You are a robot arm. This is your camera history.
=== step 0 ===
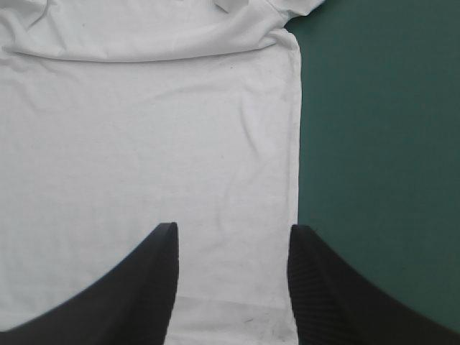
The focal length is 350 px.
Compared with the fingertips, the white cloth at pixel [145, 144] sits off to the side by 108 mm to the left.
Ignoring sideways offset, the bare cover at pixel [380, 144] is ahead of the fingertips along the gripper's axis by 265 mm.
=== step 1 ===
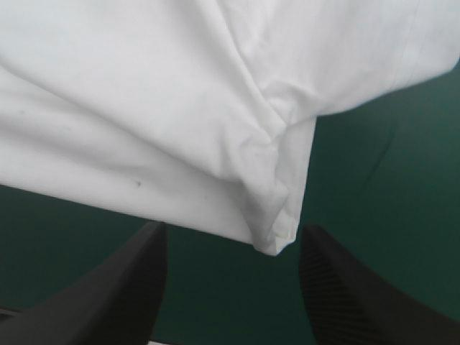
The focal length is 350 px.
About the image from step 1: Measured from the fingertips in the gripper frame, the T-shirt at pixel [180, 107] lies 25 mm to the left, 35 mm up and 64 mm forward.
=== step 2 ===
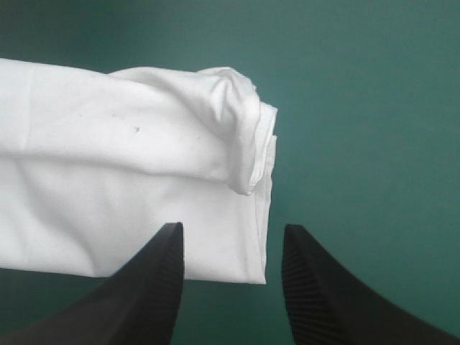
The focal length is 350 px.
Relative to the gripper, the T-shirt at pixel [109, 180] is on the left.
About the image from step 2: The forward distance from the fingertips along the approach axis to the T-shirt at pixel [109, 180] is 104 mm.
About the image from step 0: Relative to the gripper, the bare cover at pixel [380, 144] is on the right.
